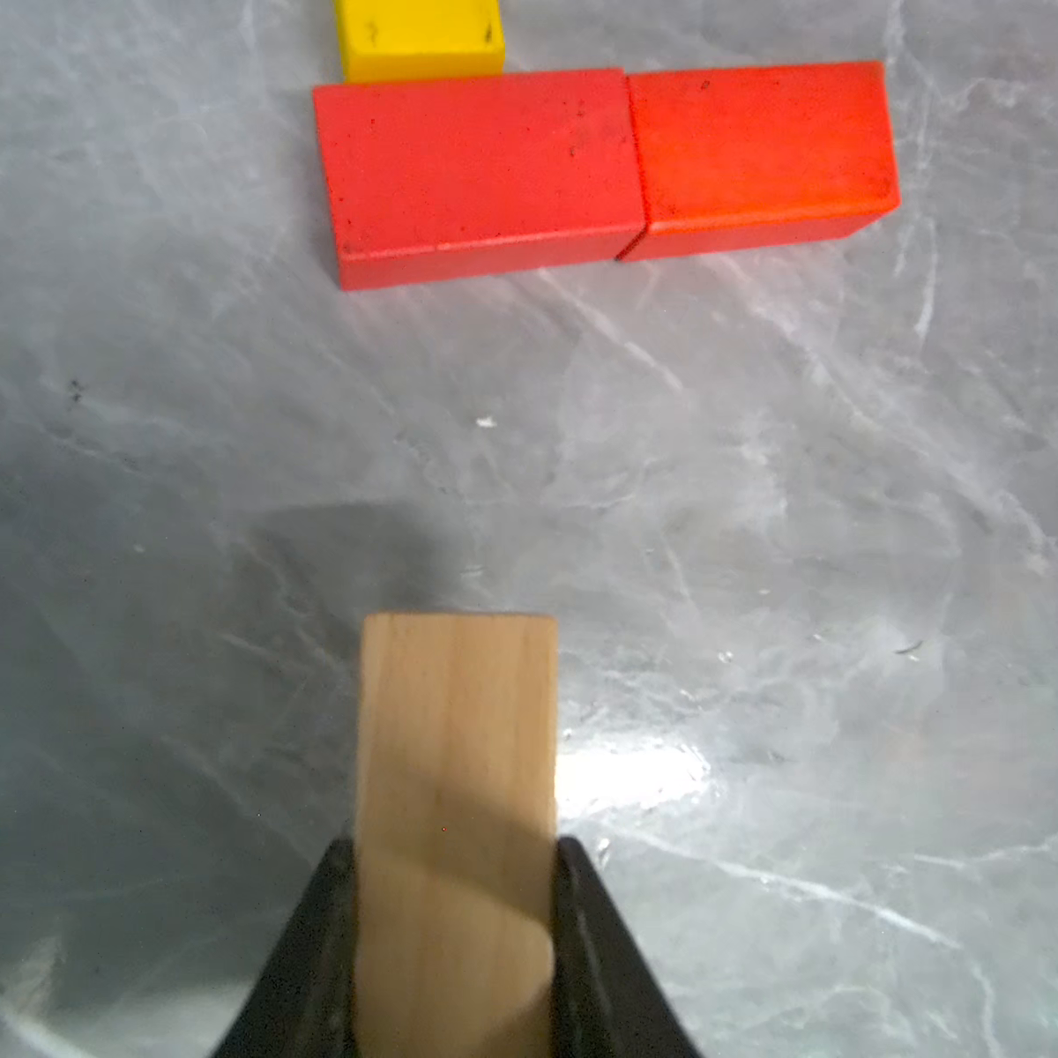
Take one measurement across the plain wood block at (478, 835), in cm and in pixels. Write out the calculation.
Real size ≈ 2.7 cm
Endpoints: (354, 835), (554, 836)
Size in pixels = √((554 - 354)² + (836 - 835)²) = 200 px
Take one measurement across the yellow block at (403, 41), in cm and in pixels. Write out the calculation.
Real size ≈ 3.0 cm
Endpoints: (339, 41), (503, 41)
Size in pixels = 503 - 339 = 164 px
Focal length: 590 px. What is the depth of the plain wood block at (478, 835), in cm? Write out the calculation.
Distance = focal length · real size / size in pixels = 590 · 2.7 / 200 = 8.0 cm
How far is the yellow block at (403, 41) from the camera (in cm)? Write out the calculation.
Distance = focal length · real size / size in pixels = 590 · 3.0 / 164 = 10.8 cm
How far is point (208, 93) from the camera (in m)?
0.11
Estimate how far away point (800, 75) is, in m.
0.12
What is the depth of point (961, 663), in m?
0.14
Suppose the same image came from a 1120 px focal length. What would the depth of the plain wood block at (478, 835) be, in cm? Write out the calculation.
Distance = focal length · real size / size in pixels = 1120 · 2.7 / 200 = 15.1 cm
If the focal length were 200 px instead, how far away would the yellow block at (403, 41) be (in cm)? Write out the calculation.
Distance = focal length · real size / size in pixels = 200 · 3.0 / 164 = 3.7 cm
